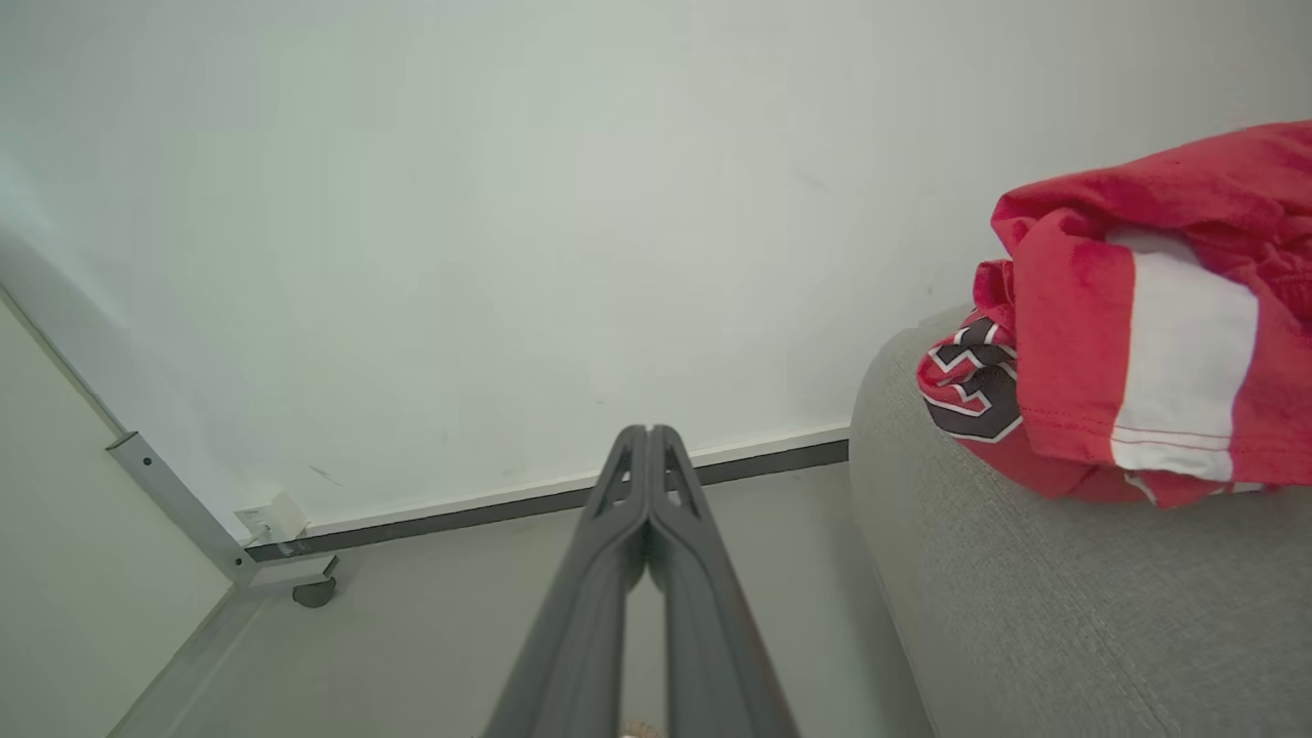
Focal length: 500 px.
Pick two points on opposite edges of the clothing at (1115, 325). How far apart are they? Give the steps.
Real size ≈ 14.6 cm
Endpoints: (1115, 167), (1115, 499)
Size in the image = 499 - 167 = 332 px
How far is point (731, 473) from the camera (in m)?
0.81
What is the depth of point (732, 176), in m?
0.59
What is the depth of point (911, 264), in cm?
62.6
